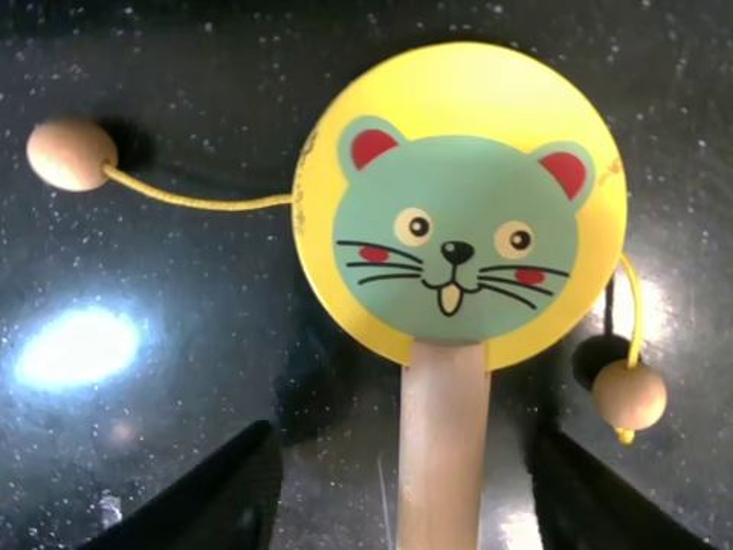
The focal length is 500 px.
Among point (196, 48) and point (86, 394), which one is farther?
point (86, 394)

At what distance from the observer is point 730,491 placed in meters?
0.09

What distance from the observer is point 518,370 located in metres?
0.09

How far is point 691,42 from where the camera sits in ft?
0.23

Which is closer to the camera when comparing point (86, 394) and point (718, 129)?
point (718, 129)

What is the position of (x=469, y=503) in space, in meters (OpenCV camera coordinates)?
(0.016, 0.034, 0.073)

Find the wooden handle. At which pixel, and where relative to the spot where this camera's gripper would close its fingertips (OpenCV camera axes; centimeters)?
(443, 457), offset (0.2, -0.5, -2.7)

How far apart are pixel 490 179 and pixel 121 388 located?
8.0cm

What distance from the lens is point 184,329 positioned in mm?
95

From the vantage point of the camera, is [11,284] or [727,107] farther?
[11,284]

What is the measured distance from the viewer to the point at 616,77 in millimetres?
74

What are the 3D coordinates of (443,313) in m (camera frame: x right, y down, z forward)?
(0.011, 0.006, 0.072)

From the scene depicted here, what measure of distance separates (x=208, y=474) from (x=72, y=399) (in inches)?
1.93

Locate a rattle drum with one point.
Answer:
[452, 229]

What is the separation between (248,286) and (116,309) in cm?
2.6

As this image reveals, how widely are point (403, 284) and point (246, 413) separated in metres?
0.05

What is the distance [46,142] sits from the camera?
8.3cm

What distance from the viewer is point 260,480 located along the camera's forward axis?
7.9 centimetres

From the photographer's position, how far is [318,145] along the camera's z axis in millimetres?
74
